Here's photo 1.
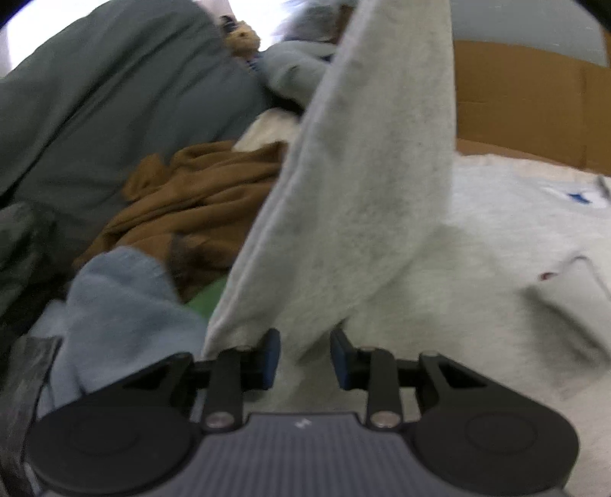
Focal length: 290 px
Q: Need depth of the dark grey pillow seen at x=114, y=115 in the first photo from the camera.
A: roughly 27.4 cm
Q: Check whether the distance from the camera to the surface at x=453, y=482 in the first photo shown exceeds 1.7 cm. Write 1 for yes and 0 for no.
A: 1
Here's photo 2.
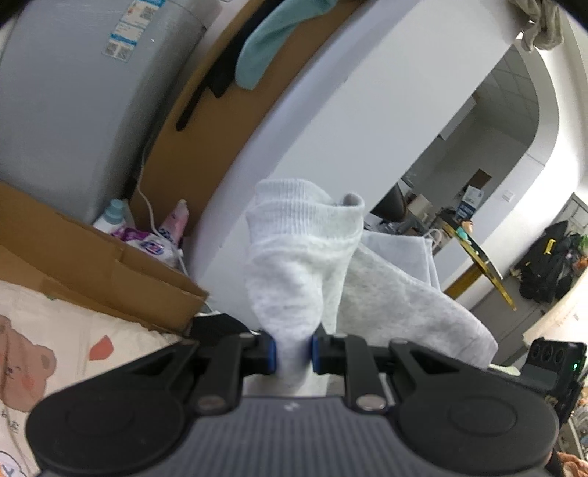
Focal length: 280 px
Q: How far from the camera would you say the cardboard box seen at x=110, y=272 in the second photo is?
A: roughly 53.6 cm
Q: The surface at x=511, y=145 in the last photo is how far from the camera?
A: roughly 222.5 cm
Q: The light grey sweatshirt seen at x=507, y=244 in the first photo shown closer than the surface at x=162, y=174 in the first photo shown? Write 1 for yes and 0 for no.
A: 1
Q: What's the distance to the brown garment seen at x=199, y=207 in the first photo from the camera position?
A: roughly 20.8 cm
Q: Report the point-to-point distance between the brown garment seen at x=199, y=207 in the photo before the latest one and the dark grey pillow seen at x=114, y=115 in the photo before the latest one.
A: roughly 24.2 cm
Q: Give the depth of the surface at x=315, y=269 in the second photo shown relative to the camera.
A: roughly 12.0 cm
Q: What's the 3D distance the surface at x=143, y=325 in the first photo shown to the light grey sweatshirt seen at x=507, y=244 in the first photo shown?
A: roughly 26.7 cm
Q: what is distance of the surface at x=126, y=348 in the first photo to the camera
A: roughly 13.0 cm
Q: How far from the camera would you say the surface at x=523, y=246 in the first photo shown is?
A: roughly 17.8 cm
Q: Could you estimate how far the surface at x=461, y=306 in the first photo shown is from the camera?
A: roughly 15.5 cm
